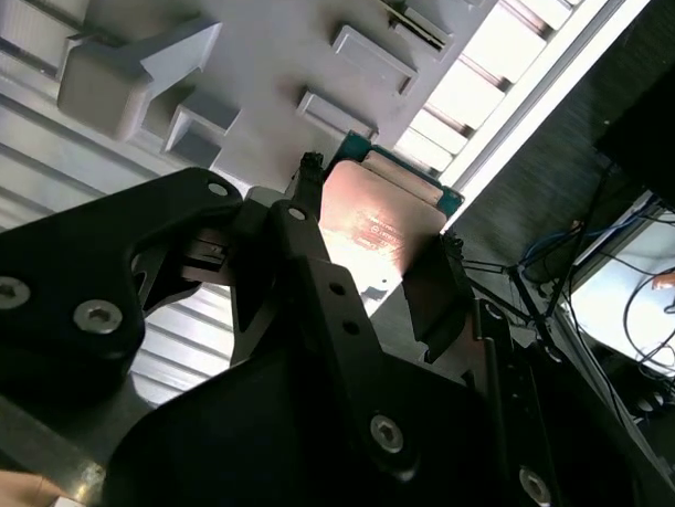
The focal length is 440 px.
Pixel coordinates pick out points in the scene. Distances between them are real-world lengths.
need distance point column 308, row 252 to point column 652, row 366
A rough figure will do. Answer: 1853 millimetres
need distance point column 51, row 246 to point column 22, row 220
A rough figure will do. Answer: 377 millimetres
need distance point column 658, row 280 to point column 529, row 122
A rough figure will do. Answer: 1283 millimetres
